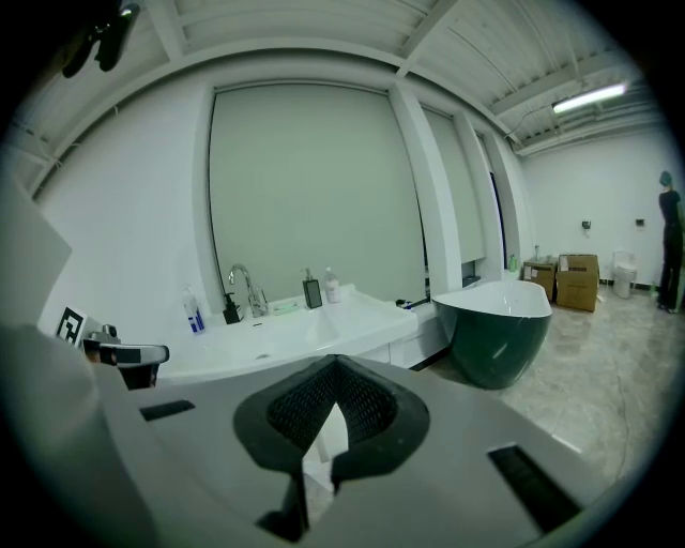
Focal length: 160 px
Prompt: Work out which of the point at <264, 224> and the vanity near <311, 331> is closer to the camera.
Options: the point at <264, 224> | the vanity near <311, 331>
Response: the vanity near <311, 331>

Prompt: Which is further into the scene, the point at <421, 262> or the point at <350, 209>?
Options: the point at <421, 262> | the point at <350, 209>
Response: the point at <421, 262>

Prompt: Is the point at <391, 361> in excess of 60 cm from the lens?
Options: Yes | No
Response: No

